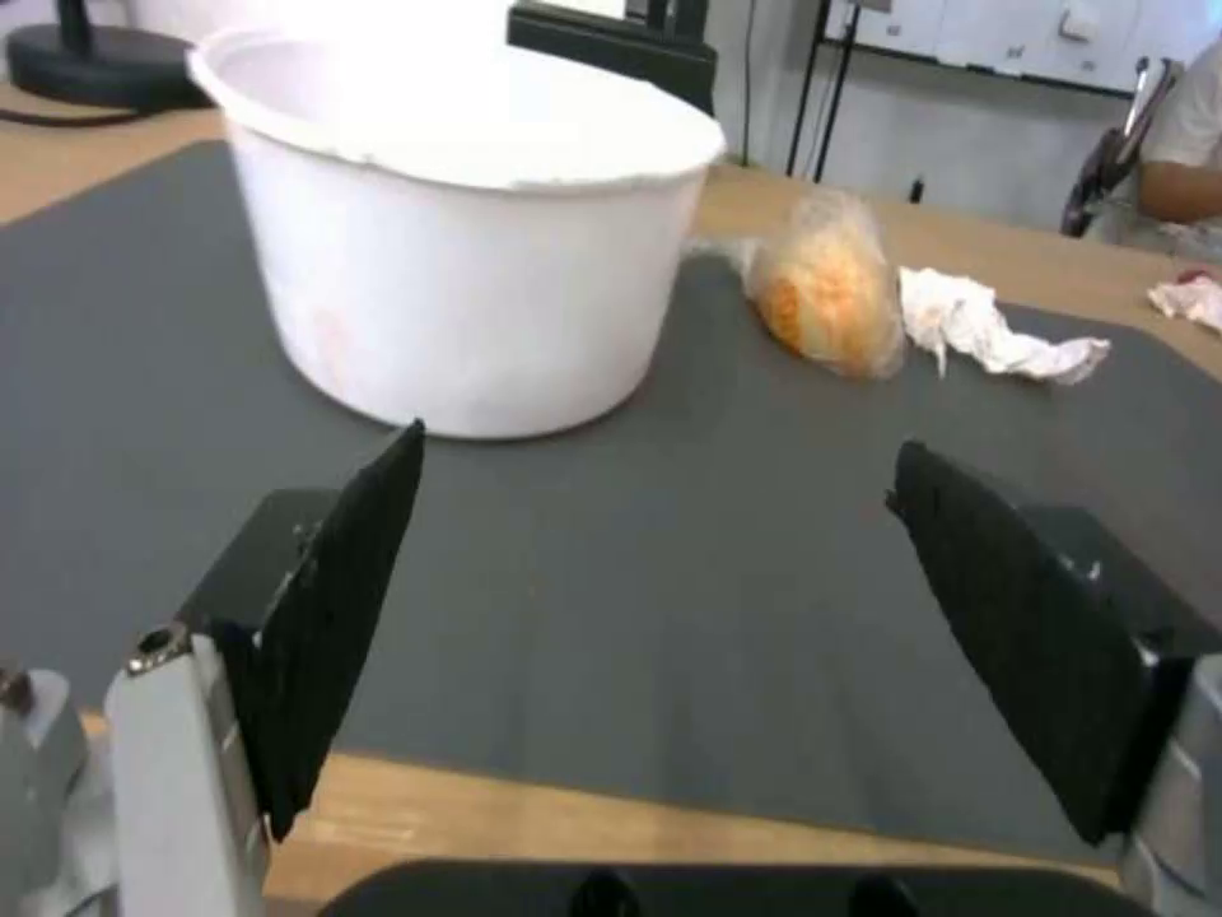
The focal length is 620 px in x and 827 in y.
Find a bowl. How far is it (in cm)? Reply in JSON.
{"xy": [471, 232], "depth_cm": 20.1}
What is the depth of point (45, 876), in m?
0.068
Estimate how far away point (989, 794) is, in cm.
17.5
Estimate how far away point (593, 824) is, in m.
0.152
